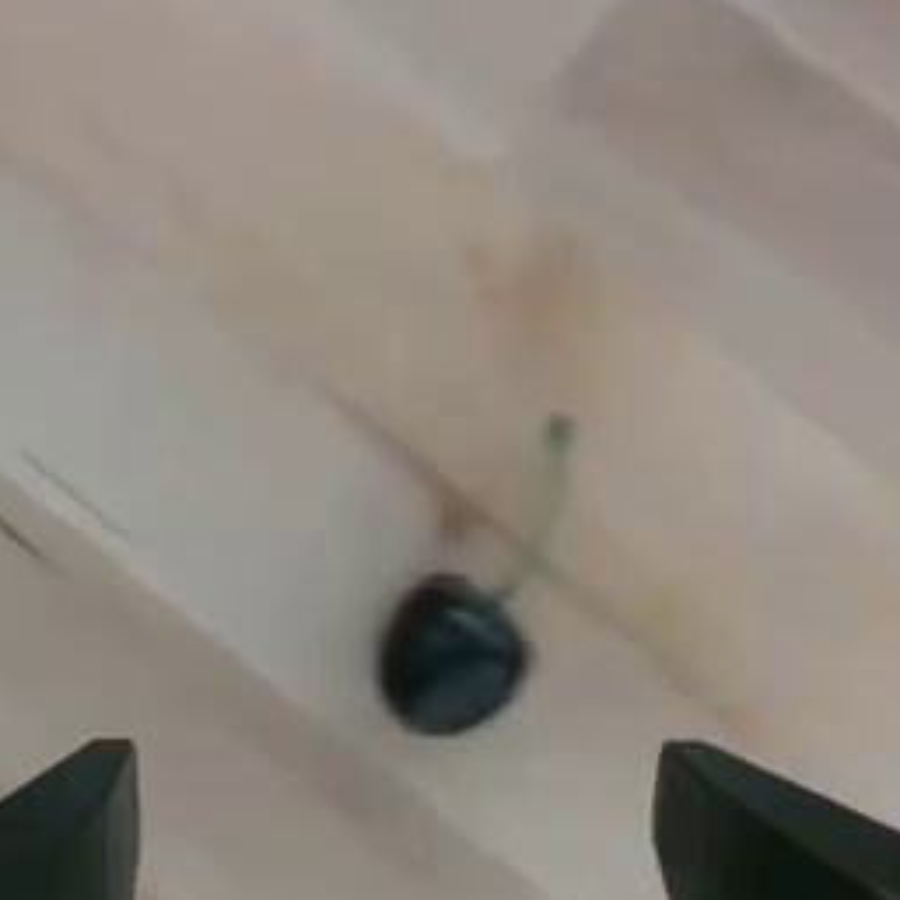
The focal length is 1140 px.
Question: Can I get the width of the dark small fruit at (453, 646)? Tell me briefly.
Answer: The width of the dark small fruit at (453, 646) is 0.024 m.

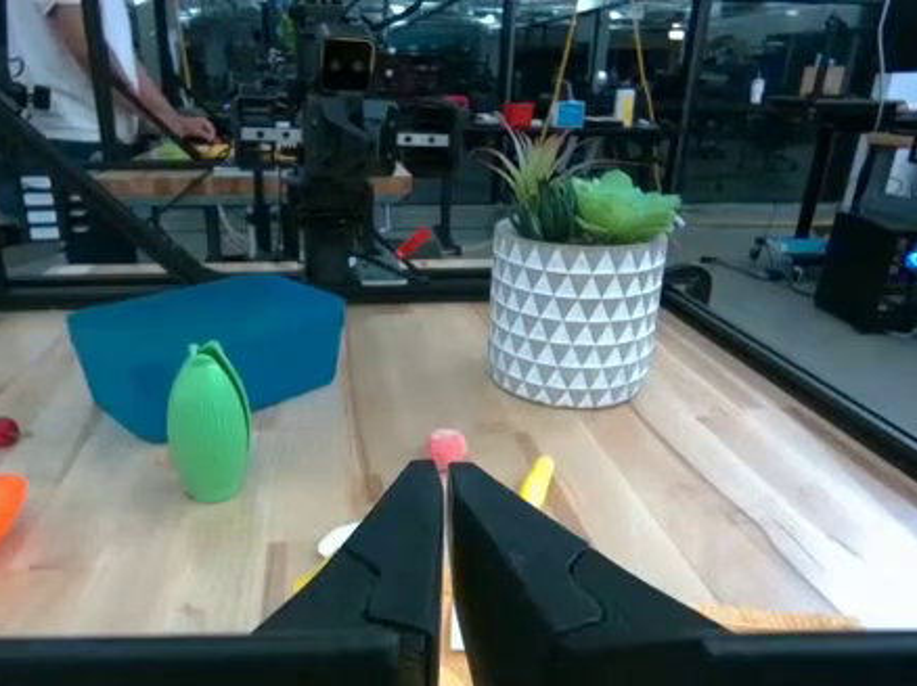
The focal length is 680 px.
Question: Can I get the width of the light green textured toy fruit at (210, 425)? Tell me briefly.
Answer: The width of the light green textured toy fruit at (210, 425) is 0.045 m.

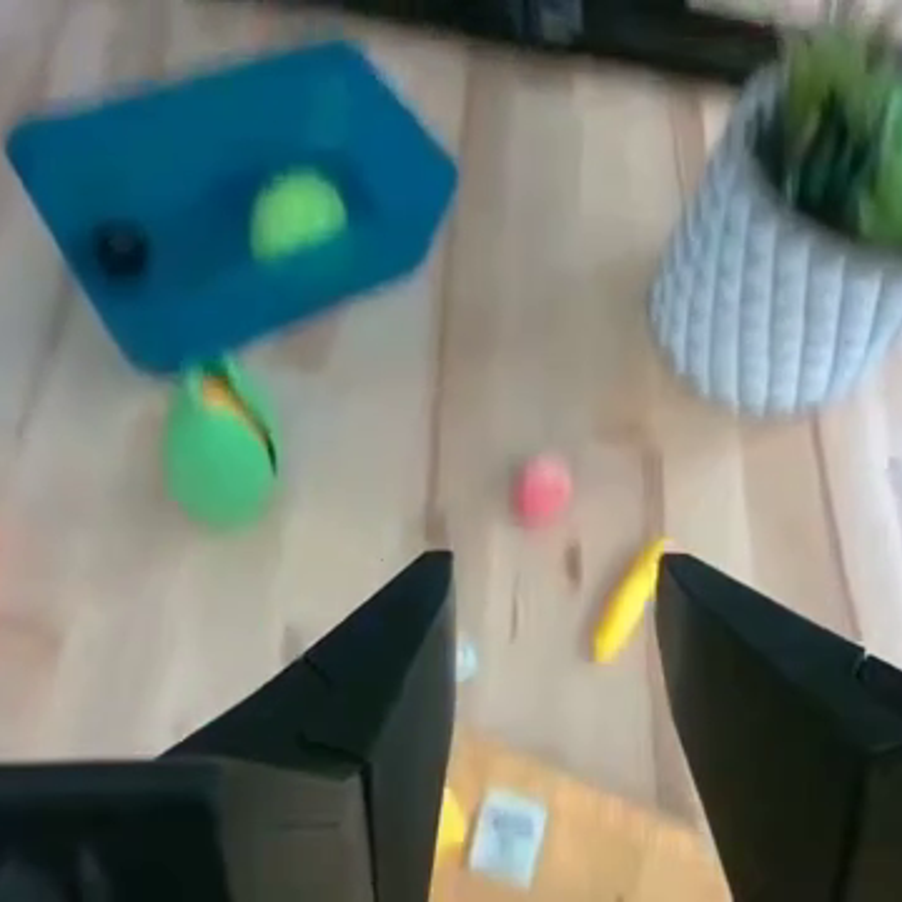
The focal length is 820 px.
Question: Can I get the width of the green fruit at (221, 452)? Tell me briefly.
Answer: The width of the green fruit at (221, 452) is 0.042 m.

